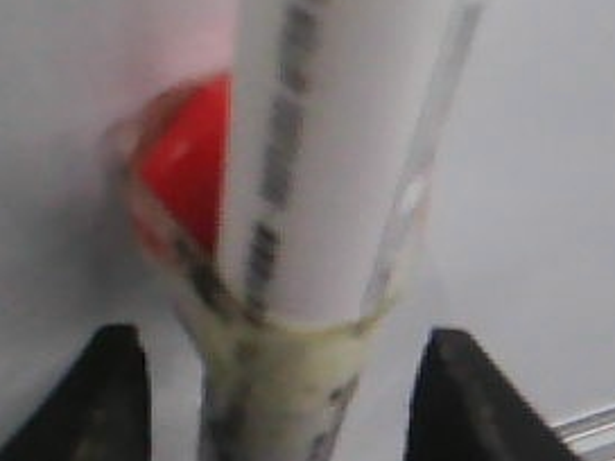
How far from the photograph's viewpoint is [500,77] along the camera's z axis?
0.391 ft

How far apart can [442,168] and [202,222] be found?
1.56 inches

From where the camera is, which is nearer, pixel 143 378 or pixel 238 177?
pixel 238 177

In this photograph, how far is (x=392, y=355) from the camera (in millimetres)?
175

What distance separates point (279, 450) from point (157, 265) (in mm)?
21

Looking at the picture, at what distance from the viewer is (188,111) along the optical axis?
10.1 cm

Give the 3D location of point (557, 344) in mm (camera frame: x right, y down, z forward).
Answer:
(43, 19, 198)

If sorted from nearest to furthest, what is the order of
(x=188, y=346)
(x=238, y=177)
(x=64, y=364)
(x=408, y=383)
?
(x=238, y=177)
(x=64, y=364)
(x=188, y=346)
(x=408, y=383)

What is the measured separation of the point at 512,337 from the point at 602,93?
0.066 meters

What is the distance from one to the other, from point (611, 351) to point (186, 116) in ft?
0.437

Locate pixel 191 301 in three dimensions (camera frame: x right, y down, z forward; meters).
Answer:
(-0.010, 0.006, 0.098)

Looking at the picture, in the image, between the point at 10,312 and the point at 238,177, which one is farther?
the point at 10,312

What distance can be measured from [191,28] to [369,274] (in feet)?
0.087

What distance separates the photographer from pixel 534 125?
13.0cm

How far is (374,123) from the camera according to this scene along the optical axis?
71mm

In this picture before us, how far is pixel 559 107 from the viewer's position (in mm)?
129

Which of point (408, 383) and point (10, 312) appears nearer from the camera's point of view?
point (10, 312)

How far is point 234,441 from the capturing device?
0.356 feet

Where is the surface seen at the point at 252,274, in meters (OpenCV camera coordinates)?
(-0.004, 0.003, 0.088)

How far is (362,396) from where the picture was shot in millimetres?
185

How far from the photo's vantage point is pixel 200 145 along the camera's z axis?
0.100 meters

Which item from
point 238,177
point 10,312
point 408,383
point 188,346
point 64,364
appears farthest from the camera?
point 408,383
